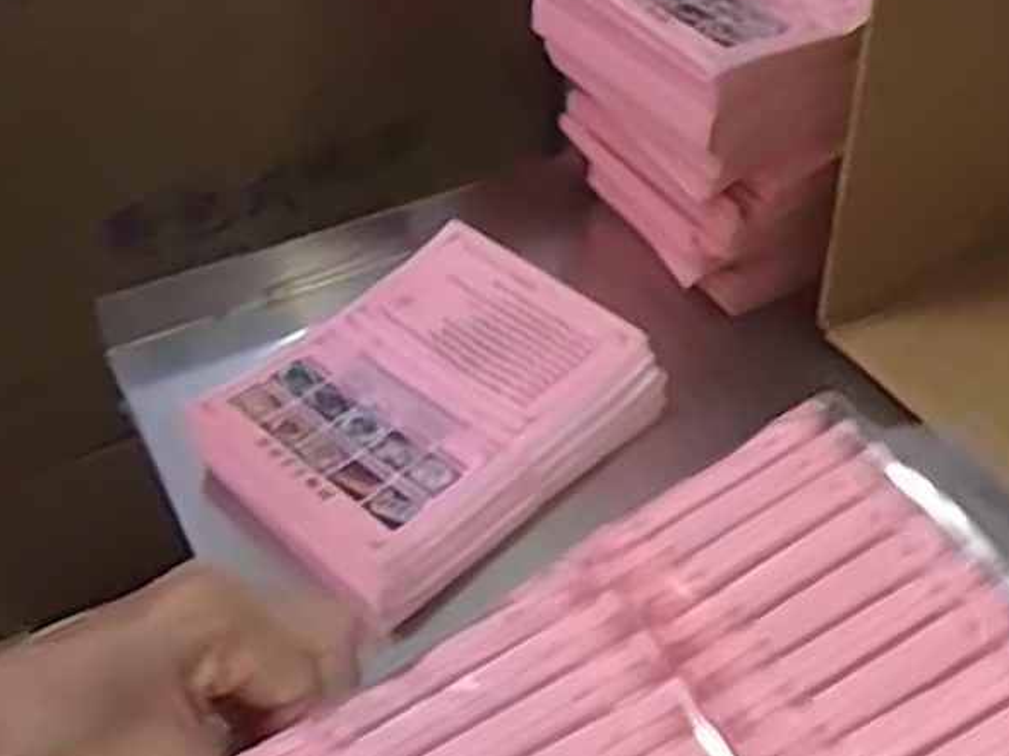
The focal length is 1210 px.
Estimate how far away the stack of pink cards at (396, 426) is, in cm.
53.1
